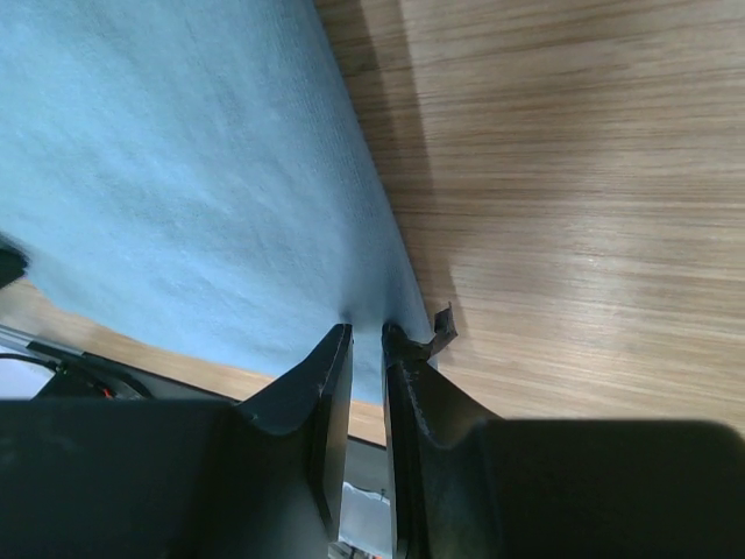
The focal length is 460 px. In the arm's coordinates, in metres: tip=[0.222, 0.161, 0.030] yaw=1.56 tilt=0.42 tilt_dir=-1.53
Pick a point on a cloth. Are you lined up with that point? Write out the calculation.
Cloth: pixel (194, 204)
Going straight down, the gripper lands at: (372, 321)
Error right in the image ~ -0.060 m
Error up in the image ~ 0.030 m
Image right, in the arm's axes = (cos(yaw), sin(yaw)) = (cos(1.56), sin(1.56)) = (0.011, 1.000)
Image up, in the arm's axes = (-sin(yaw), cos(yaw)) = (-1.000, 0.011)
Move = error right * image right + error up * image up = -0.060 * (0.011, 1.000) + 0.030 * (-1.000, 0.011) = (-0.031, -0.060) m
Goal = tip + move = (0.222, 0.161) + (-0.031, -0.060) = (0.191, 0.101) m
Length of the move = sqrt((-0.031)**2 + (-0.060)**2) = 0.068 m
Lined up (within 0.02 m)? 0.068 >= 0.02, so no
